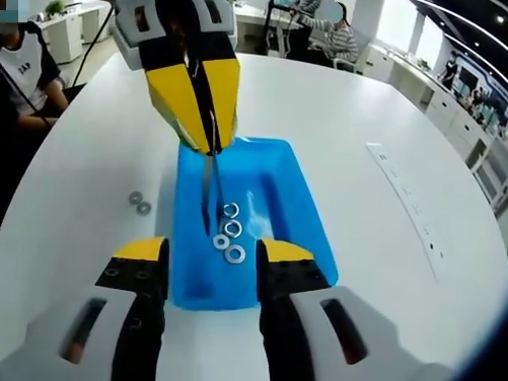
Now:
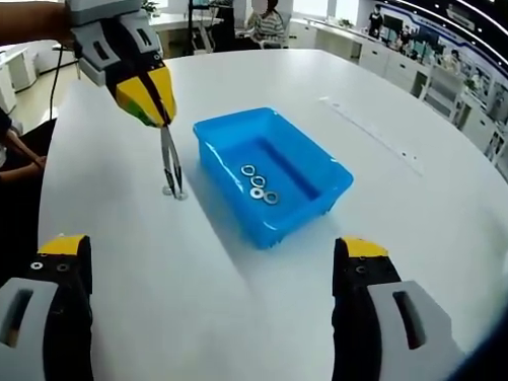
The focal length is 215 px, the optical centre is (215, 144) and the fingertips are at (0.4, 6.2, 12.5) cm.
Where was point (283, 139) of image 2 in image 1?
[287, 184]
